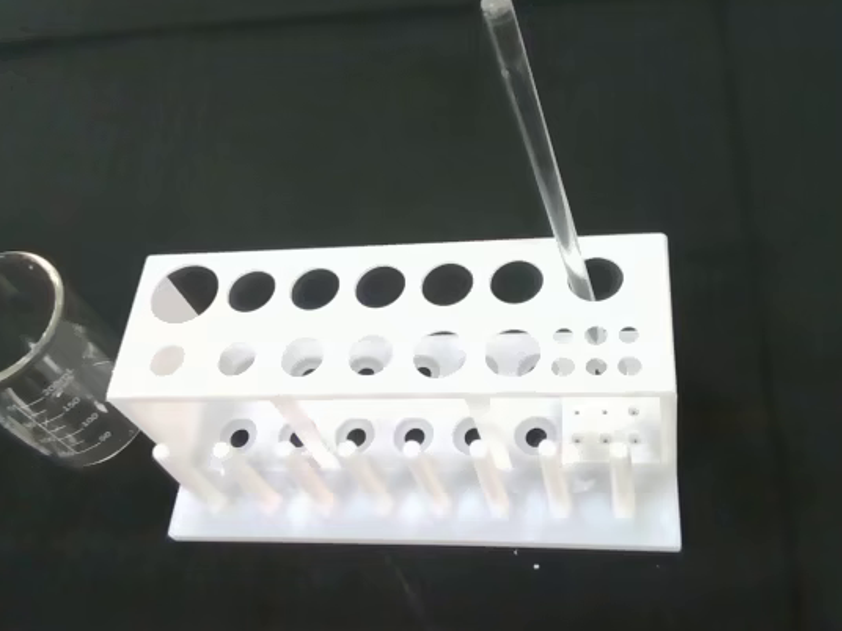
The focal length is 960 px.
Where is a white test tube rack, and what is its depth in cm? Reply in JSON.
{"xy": [278, 380], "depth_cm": 37.9}
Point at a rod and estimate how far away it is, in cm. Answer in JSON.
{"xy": [498, 7], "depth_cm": 24.0}
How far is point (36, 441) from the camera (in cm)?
45.3
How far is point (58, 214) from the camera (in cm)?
58.0
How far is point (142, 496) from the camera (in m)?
0.464
